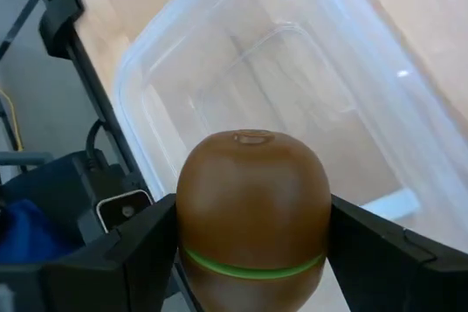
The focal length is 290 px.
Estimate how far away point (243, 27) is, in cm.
17.2
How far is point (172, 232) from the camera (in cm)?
9.3
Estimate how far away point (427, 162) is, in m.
0.136
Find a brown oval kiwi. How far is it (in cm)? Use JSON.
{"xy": [251, 215], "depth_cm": 8.1}
